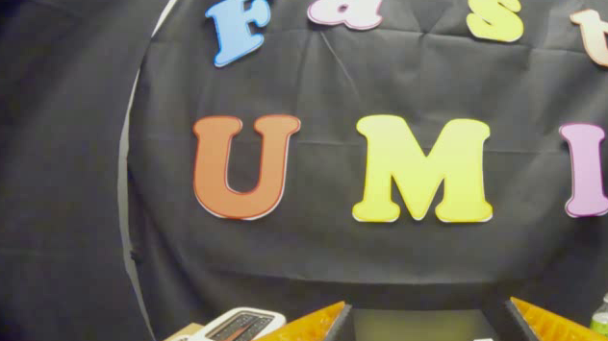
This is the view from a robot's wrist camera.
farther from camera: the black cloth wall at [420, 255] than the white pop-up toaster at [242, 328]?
Yes
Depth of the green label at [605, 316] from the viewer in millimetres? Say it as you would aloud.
Three hundred five millimetres
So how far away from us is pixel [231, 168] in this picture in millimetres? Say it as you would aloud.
Eight hundred forty-two millimetres
